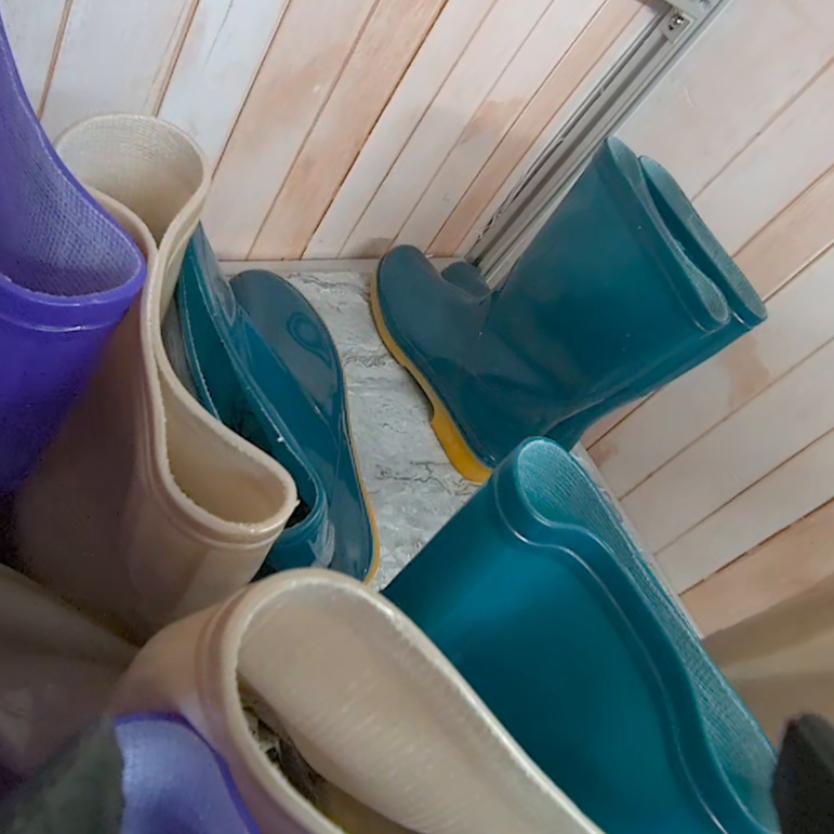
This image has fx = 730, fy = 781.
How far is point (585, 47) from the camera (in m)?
0.719
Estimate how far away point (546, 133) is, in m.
0.805
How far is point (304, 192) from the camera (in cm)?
65.0
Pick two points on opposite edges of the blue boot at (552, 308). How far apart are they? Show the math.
Actual span ≈ 27.2 cm
Opposite edges: (419, 383), (703, 225)
Apparent span = √((703 - 419)² + (383 - 225)²) = 325 px
